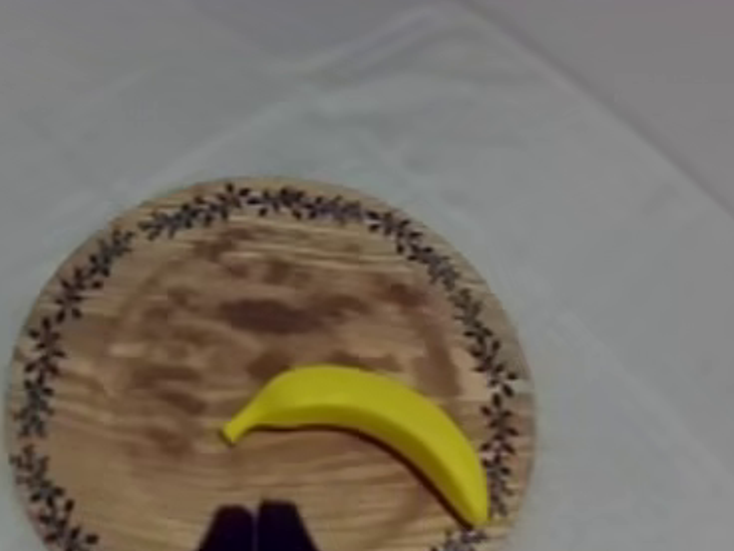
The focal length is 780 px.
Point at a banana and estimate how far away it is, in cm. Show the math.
Pixel: (322, 394)
Edges: (258, 393), (480, 468)
Size in pixels = √((480 − 258)² + (468 − 393)²) = 234 px
Actual size ≈ 12.6 cm
Depth = focal length × actual size / size in pixels = 780 × 12.6 / 234 = 42.0 cm
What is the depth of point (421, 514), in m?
0.409
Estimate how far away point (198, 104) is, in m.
0.543
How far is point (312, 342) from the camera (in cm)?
46.0
